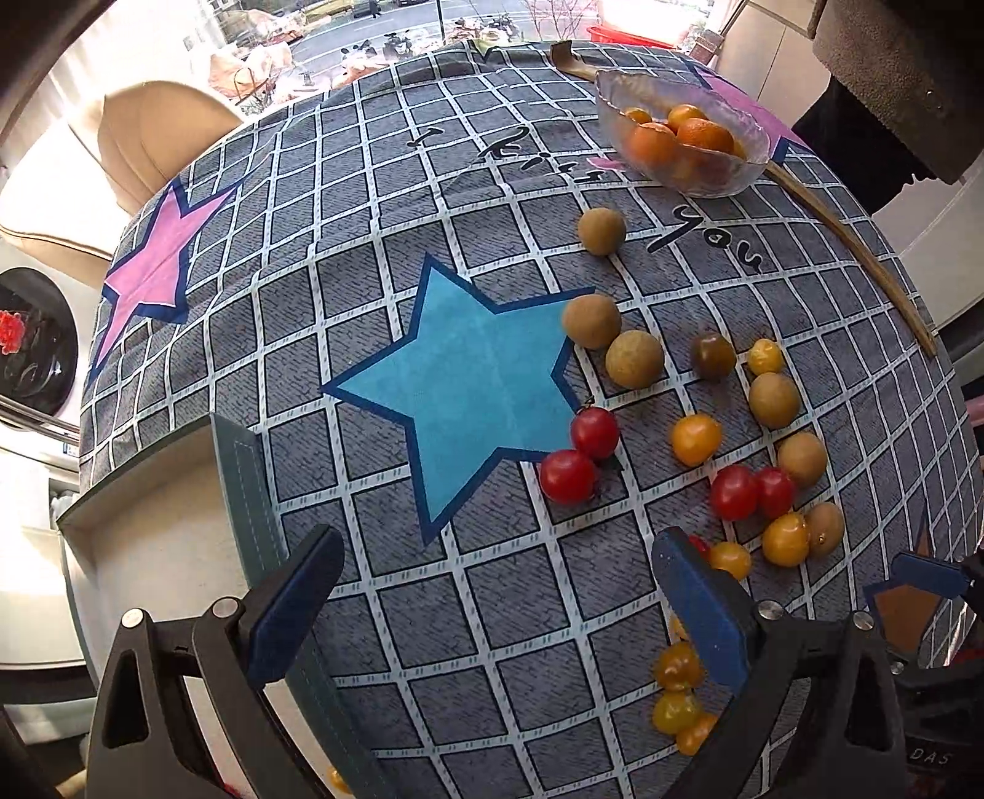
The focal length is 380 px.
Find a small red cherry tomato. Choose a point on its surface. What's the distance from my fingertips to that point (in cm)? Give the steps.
Where the fingertips would meet: pixel (494, 518), depth ≈ 13.1 cm
Small red cherry tomato: pixel (592, 428), depth ≈ 14.5 cm
Forward = object depth - fingertip depth = 14.5 - 13.1 = 1.4 cm
Right of the fingertips ≈ 3.8 cm
Down from the fingertips ≈ -3.1 cm
Total distance = √(forward² + right² + down²) = √(1.4² + 3.8² + (-3.1)²) = 5.1 cm
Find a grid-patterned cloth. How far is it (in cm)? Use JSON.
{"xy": [490, 659], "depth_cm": 13.6}
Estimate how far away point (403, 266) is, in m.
0.188
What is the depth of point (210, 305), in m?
0.188
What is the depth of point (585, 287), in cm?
17.8
